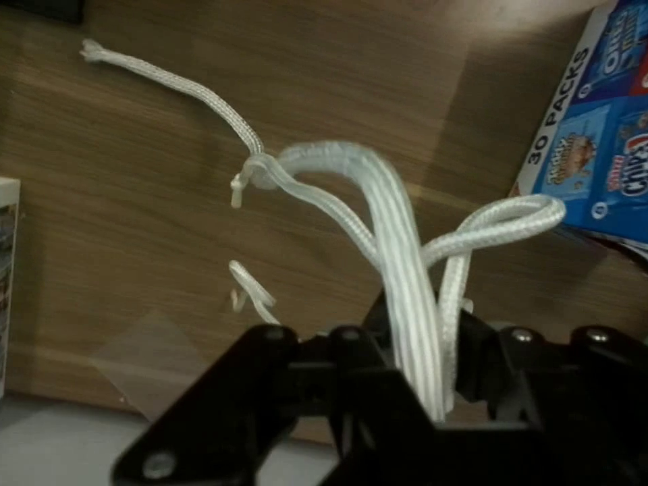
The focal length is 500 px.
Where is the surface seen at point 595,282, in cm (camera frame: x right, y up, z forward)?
(33.3, -4.9, 61.1)

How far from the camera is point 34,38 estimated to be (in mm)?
455

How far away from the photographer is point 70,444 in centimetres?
49.8

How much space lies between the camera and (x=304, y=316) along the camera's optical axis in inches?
21.91

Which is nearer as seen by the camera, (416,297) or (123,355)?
(416,297)

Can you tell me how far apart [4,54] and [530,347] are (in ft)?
1.70

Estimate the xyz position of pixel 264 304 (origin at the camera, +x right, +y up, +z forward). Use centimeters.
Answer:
(-6.5, -6.7, 53.9)

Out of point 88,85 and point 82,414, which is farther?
point 82,414

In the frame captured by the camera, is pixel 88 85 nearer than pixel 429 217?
Yes

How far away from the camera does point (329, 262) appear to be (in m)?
0.55

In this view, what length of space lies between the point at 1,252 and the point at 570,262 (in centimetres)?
61.5

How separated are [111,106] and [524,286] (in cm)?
49.7

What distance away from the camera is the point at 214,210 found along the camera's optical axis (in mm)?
516

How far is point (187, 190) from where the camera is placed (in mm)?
507

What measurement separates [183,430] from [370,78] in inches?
18.75

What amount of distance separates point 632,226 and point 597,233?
0.04 m

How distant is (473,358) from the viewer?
0.13 meters

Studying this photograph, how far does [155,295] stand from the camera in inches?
20.70

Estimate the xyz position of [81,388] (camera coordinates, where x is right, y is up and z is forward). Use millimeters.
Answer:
(-265, -159, 537)

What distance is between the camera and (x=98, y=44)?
0.47 meters

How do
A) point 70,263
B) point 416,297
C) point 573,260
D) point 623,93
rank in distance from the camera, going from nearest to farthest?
point 416,297, point 623,93, point 70,263, point 573,260

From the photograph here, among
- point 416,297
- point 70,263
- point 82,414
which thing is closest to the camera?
point 416,297

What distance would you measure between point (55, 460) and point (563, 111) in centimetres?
61.9
